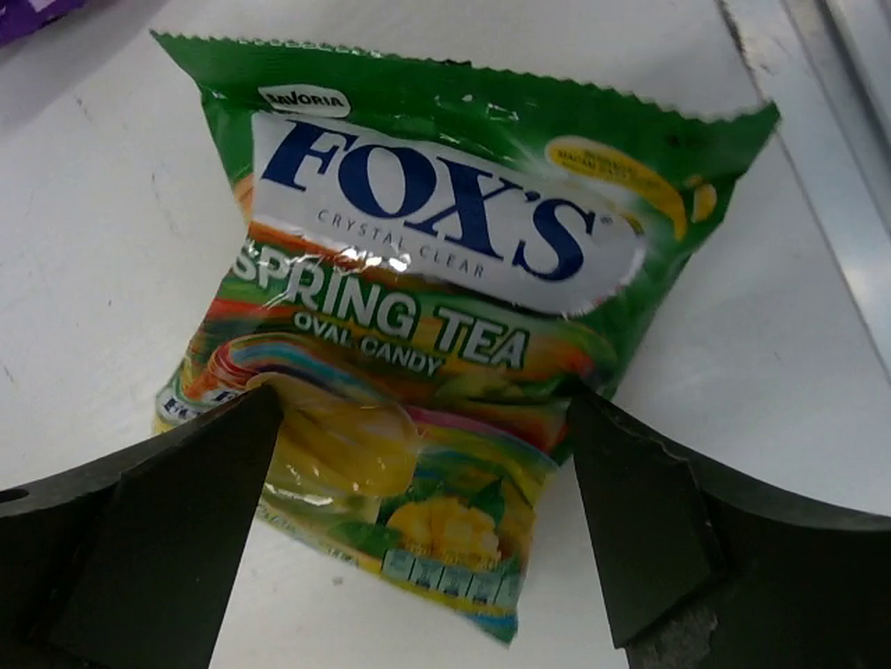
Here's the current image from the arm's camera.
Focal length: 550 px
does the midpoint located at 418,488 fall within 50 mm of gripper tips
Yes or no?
yes
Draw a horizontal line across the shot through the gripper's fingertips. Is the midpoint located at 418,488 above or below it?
below
